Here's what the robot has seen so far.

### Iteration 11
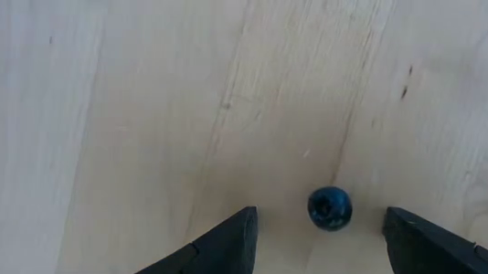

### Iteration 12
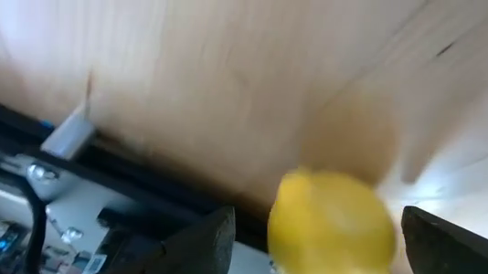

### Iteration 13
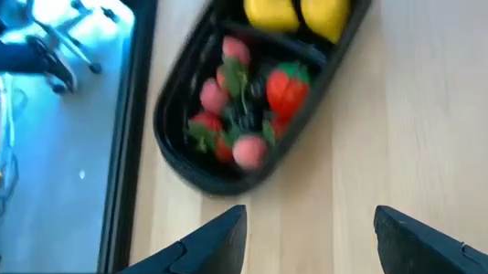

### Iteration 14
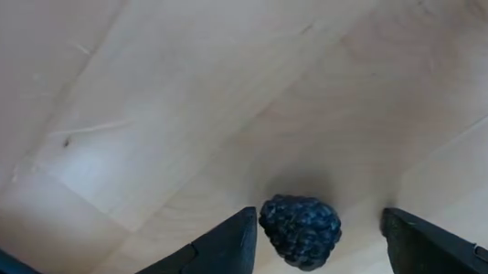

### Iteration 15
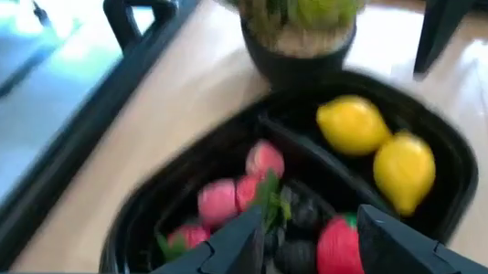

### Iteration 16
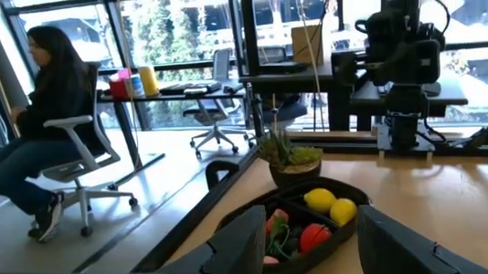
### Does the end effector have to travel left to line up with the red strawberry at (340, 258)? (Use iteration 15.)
no

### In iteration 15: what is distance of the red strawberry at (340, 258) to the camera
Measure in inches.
6.9

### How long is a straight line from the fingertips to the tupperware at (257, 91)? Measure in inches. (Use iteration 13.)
7.8

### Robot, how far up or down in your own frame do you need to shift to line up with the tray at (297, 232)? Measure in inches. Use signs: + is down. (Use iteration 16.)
7.2

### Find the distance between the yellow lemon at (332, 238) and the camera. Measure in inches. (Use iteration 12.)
3.7

